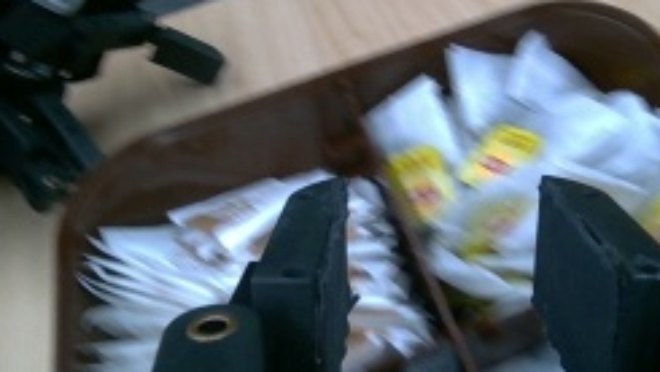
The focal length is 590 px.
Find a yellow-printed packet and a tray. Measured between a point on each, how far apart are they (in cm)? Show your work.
Yellow-printed packet: pixel (510, 146), depth ≈ 23.6 cm
Tray: pixel (292, 133), depth ≈ 26.8 cm
Gap across the image ≈ 9.3 cm
Depth gap = 26.8 − 23.6 = 3.2 cm
Total distance = √(gap across the image² + depth gap²) = √(9.3² + 3.2²) = 9.8 cm
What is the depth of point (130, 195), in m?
0.25
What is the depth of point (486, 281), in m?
0.20
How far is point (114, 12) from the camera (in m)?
0.31
